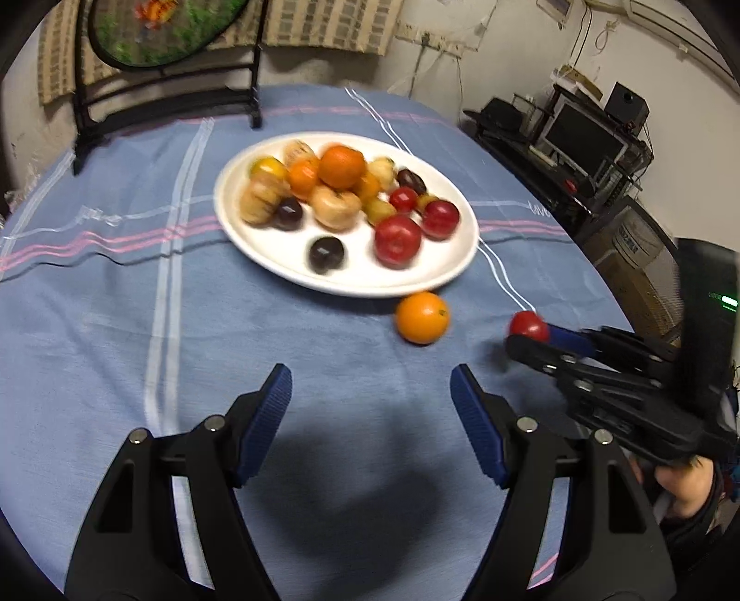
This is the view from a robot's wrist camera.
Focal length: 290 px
> What is the direct line distance between pixel [586, 130] and pixel [487, 276]? Use inches.
54.6 inches
> dist pixel [338, 79] to pixel [362, 185]? Use inches.
39.4 inches
> Distance from camera: which is greater, pixel [580, 387] or pixel [362, 185]?
pixel [362, 185]
> How far are pixel [580, 387] and pixel [375, 454] from each other? Use inches.
4.7 inches
